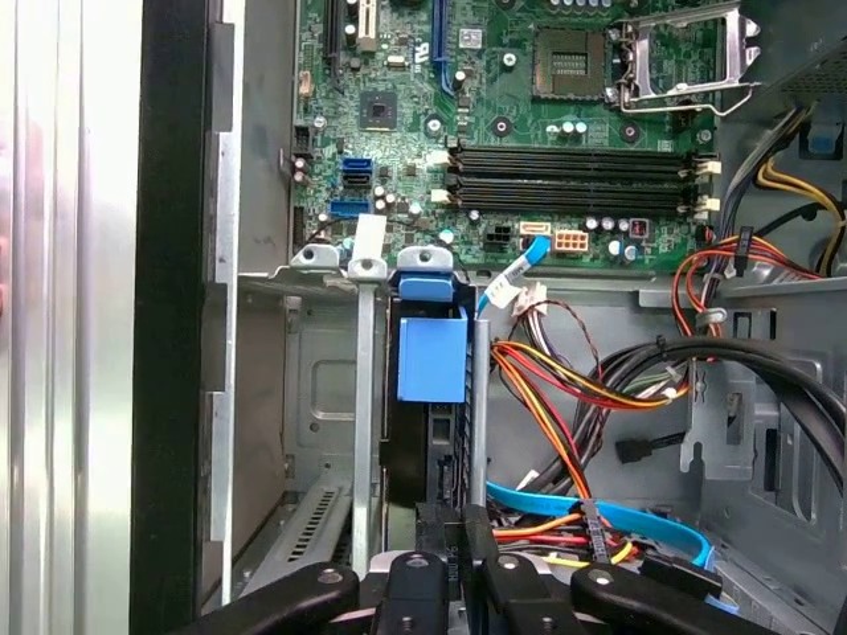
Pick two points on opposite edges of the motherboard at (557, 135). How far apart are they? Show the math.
True size ≈ 24.1 cm
Opposite edges: (294, 135), (712, 135)
Size in pixels = 712 − 294 = 418 px
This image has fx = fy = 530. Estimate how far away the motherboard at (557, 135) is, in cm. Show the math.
Distance from the camera = focal length × true size ÷ size in pixels = 530 × 24.1 ÷ 418 = 30.6 cm
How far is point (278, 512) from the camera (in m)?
0.275
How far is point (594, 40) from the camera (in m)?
0.300
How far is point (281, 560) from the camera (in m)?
0.208
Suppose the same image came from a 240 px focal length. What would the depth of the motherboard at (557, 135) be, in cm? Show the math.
Distance from the camera = focal length × true size ÷ size in pixels = 240 × 24.1 ÷ 418 = 13.8 cm
